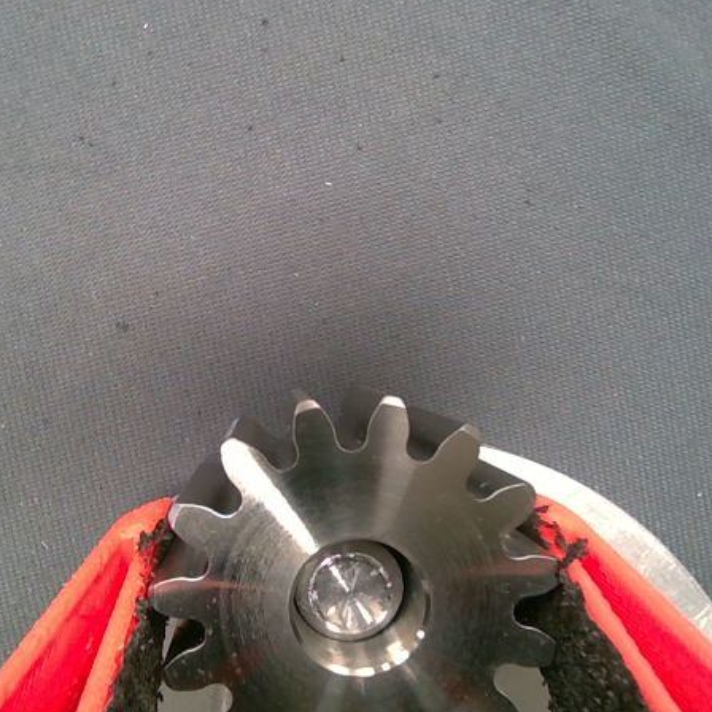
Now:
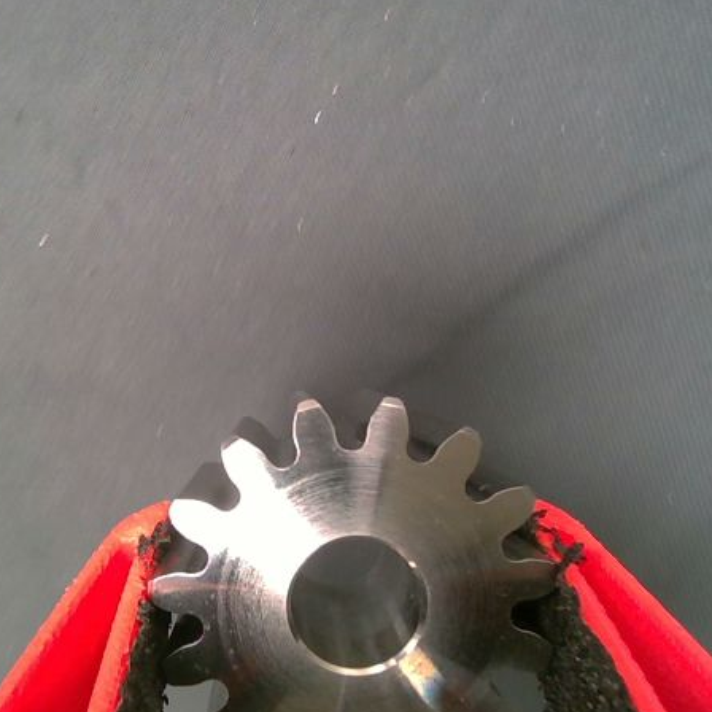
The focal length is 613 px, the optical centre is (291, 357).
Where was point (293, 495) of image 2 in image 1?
moved
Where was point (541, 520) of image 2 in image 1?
on the gripper
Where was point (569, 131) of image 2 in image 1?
out of view
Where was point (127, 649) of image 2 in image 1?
on the gripper
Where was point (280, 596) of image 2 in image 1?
moved
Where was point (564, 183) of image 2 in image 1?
out of view
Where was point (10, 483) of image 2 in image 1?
out of view
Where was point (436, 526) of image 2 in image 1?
moved
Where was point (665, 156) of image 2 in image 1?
out of view
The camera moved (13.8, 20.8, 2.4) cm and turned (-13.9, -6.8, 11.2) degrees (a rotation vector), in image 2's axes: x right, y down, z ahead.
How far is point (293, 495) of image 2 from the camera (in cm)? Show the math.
Same point in image 1: it moved, so can't triangulate
Depth ≈ 7.4 cm
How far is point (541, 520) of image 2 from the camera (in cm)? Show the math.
Same point in image 1: it moves with the camera, so can't triangulate
Depth ≈ 8.1 cm
